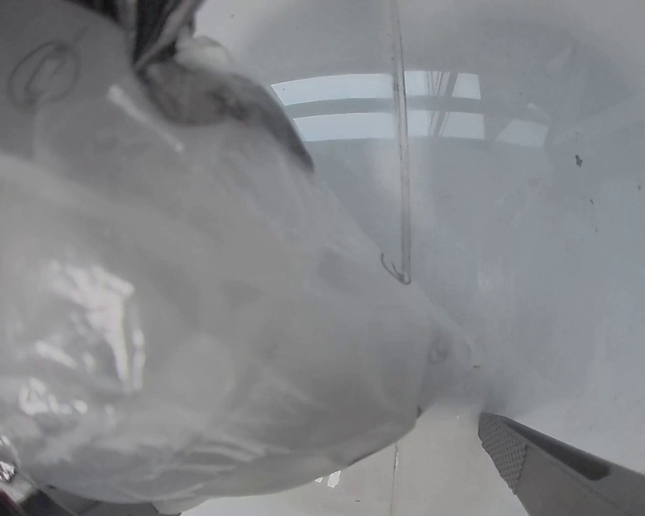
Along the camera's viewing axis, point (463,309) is 3 inches out.
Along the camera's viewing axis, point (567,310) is 3 inches out.
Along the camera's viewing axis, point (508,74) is 3 inches out.
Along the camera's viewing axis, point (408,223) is 4 inches out.
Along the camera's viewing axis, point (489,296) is 3 inches out.
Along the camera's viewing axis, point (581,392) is 3 inches out.
